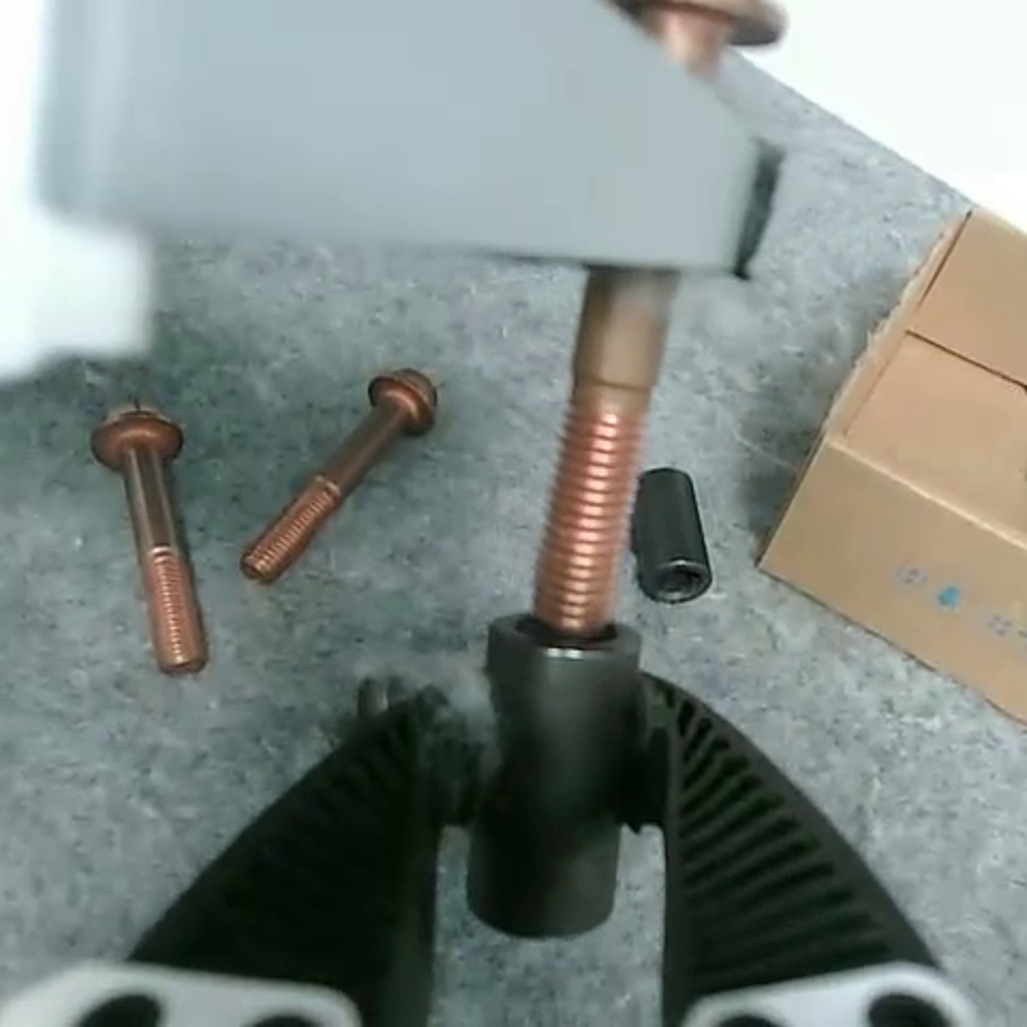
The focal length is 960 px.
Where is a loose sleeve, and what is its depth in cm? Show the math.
Location: (672, 535)
Edge pixels: (652, 469), (679, 601)
Size in the image = √((679 − 652)² + (601 − 469)²) = 135 px
Real size ≈ 3.8 cm
Depth = focal length × real size / size in the image = 960 × 3.8 / 135 = 27.0 cm
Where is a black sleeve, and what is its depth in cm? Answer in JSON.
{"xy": [548, 824], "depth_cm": 11.5}
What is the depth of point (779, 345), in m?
0.340
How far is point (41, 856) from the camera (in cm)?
17.7
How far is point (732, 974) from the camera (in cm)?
8.1
